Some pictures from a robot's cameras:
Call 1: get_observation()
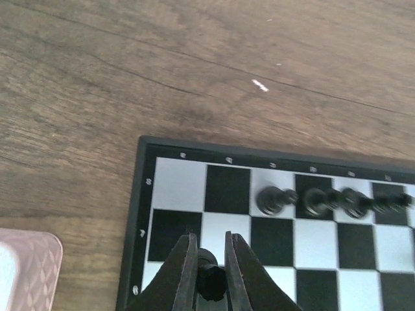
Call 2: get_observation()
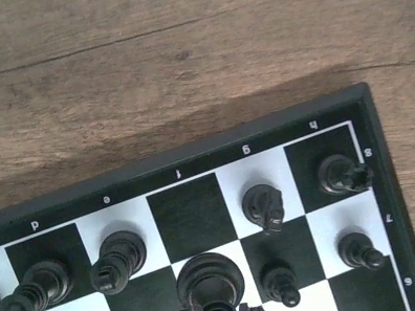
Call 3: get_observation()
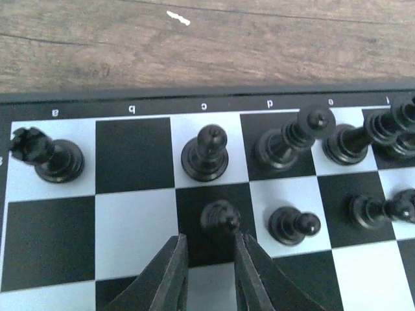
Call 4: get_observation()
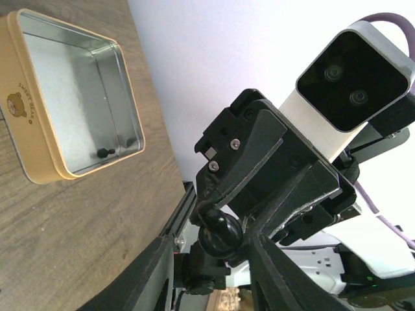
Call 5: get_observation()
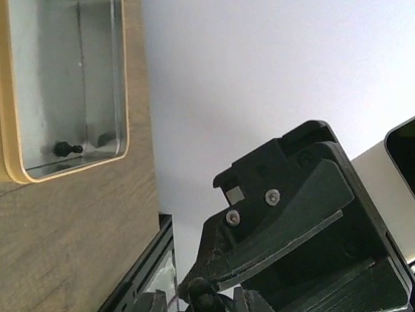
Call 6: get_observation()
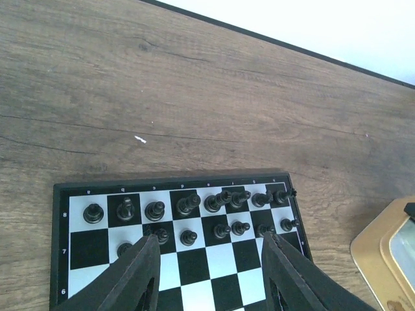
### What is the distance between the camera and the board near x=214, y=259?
approx. 10.5 inches

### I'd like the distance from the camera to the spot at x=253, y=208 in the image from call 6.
approx. 12.1 inches

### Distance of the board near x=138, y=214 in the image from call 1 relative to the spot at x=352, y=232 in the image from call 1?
approx. 5.8 inches

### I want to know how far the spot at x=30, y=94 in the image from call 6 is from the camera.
approx. 10.7 inches

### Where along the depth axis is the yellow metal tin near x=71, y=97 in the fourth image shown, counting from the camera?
approx. 14.4 inches

